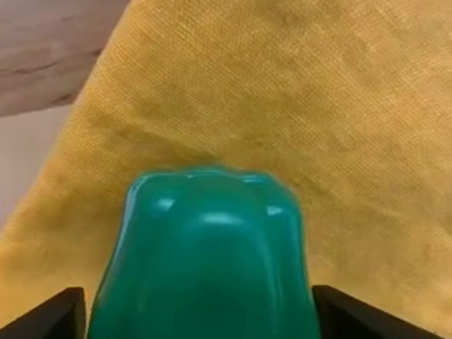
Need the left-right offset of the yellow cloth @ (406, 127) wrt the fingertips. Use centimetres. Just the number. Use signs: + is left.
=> -3.9
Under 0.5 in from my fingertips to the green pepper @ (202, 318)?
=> no
